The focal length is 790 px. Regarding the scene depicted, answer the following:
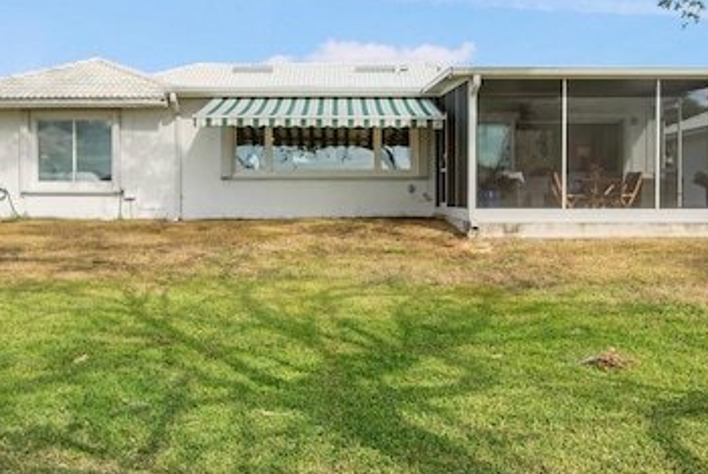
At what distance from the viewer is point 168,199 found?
23.4 meters

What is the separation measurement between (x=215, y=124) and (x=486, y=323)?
1180 cm

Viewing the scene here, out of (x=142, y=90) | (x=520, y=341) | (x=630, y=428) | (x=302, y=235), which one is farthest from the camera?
(x=142, y=90)

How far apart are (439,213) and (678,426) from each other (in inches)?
644

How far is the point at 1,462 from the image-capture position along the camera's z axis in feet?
19.2

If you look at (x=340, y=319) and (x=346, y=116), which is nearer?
(x=340, y=319)

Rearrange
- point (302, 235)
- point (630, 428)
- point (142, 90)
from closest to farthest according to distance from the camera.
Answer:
point (630, 428) → point (302, 235) → point (142, 90)

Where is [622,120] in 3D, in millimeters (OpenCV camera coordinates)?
(6596, -2864, 19495)

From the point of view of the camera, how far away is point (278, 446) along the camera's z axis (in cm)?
623

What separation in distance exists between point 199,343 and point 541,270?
24.7ft

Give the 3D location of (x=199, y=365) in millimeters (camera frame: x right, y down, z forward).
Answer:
(-1711, 1419, 8719)

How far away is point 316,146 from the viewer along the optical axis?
23.4 m

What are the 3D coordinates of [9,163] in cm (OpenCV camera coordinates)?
(-1028, -220, 2344)

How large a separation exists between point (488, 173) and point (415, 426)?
13072mm

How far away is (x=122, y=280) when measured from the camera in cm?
1401

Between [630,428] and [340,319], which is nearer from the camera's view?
[630,428]

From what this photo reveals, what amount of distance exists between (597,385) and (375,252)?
360 inches

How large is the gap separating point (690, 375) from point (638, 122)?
40.6ft

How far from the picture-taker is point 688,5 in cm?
1485

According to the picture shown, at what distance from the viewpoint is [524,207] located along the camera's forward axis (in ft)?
62.9

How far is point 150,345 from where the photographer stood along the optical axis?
31.6 feet

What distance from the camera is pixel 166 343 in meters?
9.71

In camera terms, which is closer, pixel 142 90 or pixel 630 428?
pixel 630 428
